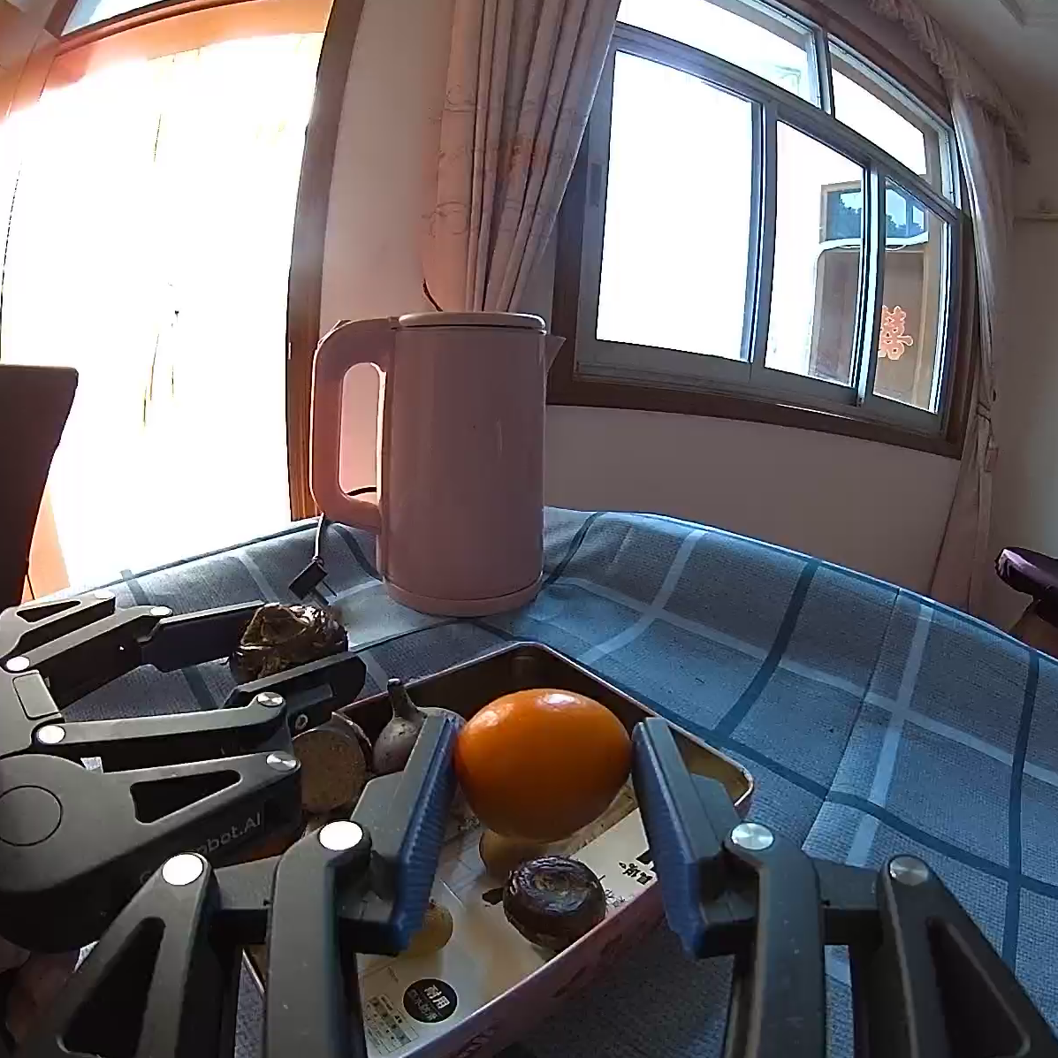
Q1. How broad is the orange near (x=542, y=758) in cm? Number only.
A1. 3.7

